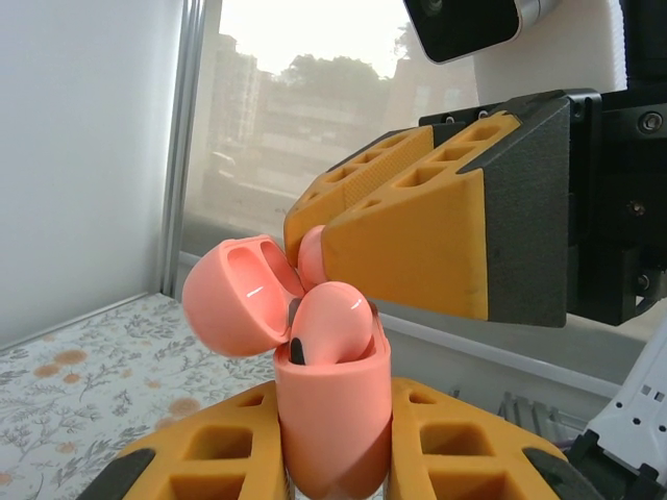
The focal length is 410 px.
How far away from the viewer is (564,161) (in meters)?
0.100

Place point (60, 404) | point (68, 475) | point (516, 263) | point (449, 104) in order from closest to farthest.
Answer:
point (516, 263), point (68, 475), point (60, 404), point (449, 104)

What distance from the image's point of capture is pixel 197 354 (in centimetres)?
67.5

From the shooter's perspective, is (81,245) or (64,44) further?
(81,245)

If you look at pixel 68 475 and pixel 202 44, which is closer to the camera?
pixel 68 475

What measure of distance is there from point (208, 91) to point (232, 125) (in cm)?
8.6

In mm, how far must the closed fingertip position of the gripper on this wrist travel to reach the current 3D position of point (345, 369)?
31

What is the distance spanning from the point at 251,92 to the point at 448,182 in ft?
2.660

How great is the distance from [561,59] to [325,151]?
688 mm

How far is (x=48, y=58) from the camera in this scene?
58.1cm

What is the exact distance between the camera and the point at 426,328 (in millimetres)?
801

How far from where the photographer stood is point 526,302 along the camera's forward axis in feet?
0.333

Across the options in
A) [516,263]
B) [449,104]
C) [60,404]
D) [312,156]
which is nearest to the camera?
[516,263]

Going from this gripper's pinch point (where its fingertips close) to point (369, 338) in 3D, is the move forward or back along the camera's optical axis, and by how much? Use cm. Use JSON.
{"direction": "back", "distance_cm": 2.1}

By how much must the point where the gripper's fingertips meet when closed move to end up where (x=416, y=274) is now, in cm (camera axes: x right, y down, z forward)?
(1.8, -2.9, 0.2)

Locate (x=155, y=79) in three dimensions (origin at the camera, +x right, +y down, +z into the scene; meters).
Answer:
(-0.328, -0.323, 0.771)

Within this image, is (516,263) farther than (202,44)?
No

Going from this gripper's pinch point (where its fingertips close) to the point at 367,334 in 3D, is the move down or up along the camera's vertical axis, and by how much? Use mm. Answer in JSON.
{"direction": "up", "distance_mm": 20}

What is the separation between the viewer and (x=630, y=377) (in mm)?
384

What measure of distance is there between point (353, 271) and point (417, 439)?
4.3 cm

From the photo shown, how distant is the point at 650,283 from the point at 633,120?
47 millimetres

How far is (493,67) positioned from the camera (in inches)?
5.86

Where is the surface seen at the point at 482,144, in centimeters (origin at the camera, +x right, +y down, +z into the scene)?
(3.8, -2.6, 10.2)

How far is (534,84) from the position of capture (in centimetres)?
14.1

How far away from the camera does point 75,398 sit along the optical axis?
1.717 feet

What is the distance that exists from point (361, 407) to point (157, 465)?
0.032 m

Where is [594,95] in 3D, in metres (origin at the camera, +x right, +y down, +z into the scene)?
(0.074, -0.043, 0.113)
